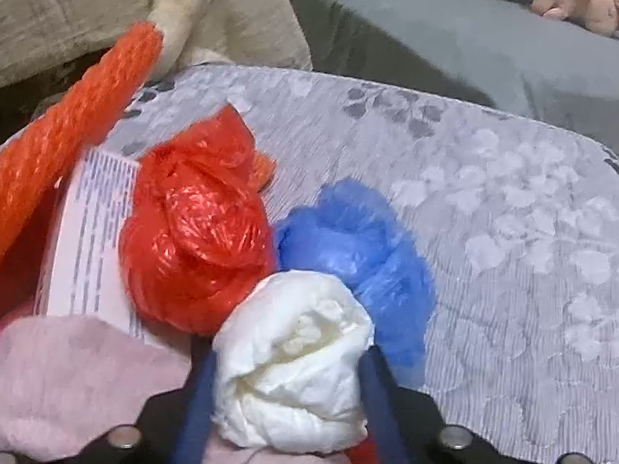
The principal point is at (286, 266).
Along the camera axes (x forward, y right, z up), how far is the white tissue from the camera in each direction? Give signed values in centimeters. (11.2, 0.0, -2.5)
